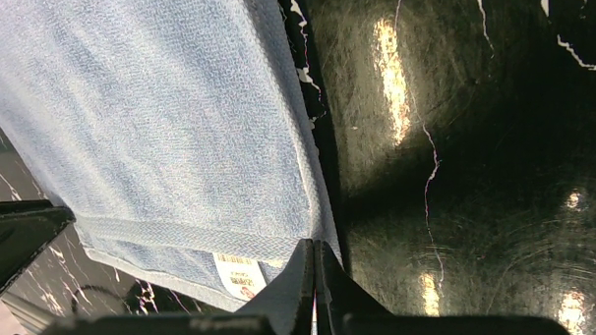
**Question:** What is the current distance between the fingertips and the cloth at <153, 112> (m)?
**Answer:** 0.096

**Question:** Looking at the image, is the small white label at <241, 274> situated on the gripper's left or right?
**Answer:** left

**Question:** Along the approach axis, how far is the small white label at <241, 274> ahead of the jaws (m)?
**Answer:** 0.019

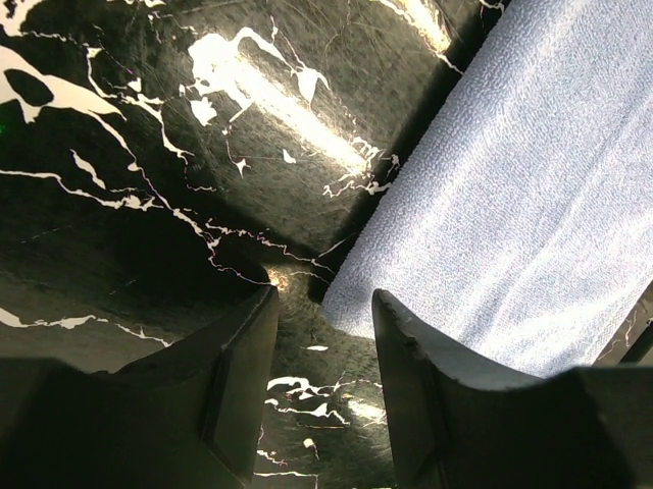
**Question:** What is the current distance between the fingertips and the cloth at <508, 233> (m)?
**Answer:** 0.096

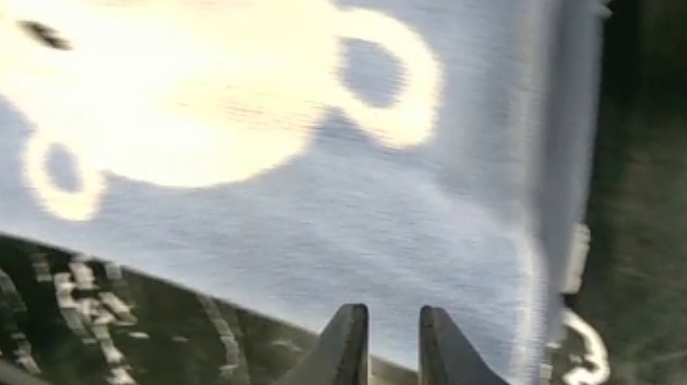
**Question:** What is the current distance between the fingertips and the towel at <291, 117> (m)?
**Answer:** 0.073

